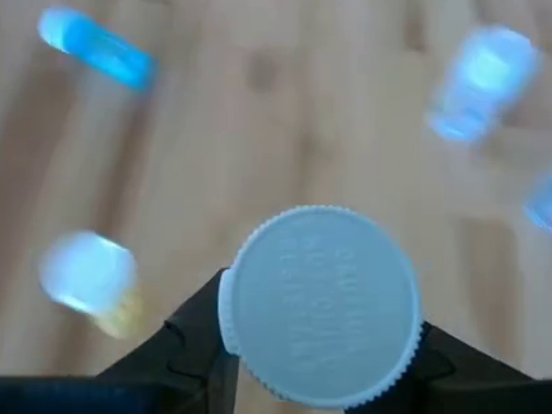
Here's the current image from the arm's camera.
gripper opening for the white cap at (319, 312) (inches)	1.1
